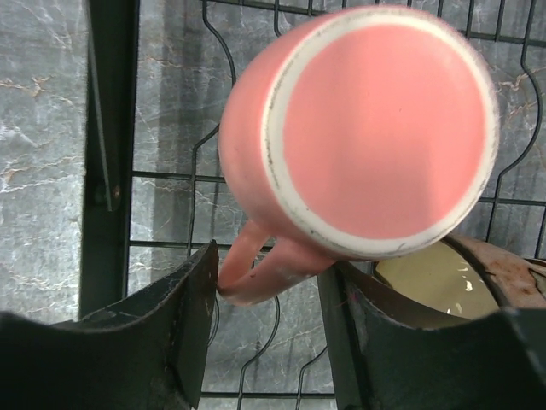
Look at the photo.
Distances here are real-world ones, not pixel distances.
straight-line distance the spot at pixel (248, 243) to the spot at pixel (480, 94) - 8 centimetres
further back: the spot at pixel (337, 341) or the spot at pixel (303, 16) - the spot at pixel (303, 16)
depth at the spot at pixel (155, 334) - 7 centimetres
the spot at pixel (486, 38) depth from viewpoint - 20 centimetres
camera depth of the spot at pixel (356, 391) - 8 centimetres
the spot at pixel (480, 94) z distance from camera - 9 centimetres
